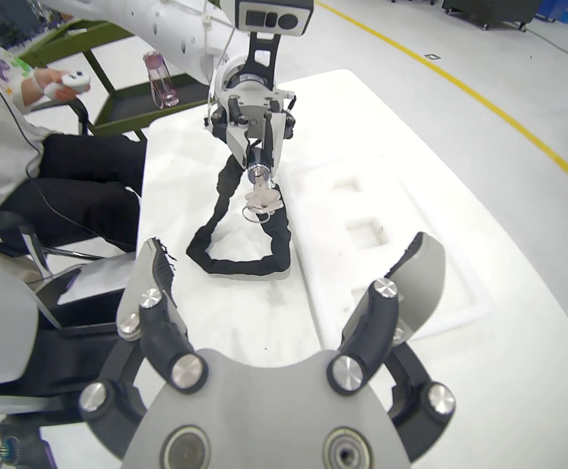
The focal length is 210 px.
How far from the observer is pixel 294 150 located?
453 mm

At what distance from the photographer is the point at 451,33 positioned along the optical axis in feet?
6.837

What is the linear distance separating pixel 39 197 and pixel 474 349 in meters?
0.949

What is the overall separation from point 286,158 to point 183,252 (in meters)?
0.273

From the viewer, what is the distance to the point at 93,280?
627 mm

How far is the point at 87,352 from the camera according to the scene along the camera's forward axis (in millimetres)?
553

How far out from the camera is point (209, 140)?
0.508m

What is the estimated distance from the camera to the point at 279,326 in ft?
0.962

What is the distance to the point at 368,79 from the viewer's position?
1.685 metres

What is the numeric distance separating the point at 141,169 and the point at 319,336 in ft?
2.248

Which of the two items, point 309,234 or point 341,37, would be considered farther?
point 341,37

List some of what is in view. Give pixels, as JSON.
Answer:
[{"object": "chain sleeve", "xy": [239, 265]}]

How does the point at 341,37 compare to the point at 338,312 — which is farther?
the point at 341,37

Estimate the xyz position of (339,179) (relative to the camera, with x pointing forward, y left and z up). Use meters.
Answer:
(0.358, -0.111, 0.082)

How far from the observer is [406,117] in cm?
139.3

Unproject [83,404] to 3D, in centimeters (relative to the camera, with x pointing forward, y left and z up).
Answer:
(6.0, 5.8, -5.4)

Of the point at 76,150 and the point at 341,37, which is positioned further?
the point at 341,37

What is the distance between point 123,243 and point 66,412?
0.435 metres
